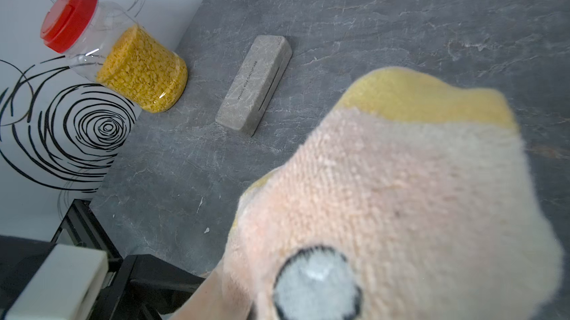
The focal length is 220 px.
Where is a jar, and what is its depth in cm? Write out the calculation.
Pixel: (108, 47)
Edges: (90, 81), (138, 24)
Size in pixels = sqrt((138 - 90)^2 + (81 - 24)^2) = 75 px
Physical size: about 12.8 cm
Depth = focal length * physical size / size in pixels = 220 * 12.8 / 75 = 37.5 cm
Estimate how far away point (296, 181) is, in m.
0.07
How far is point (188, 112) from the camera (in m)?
0.47
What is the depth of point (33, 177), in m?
0.49
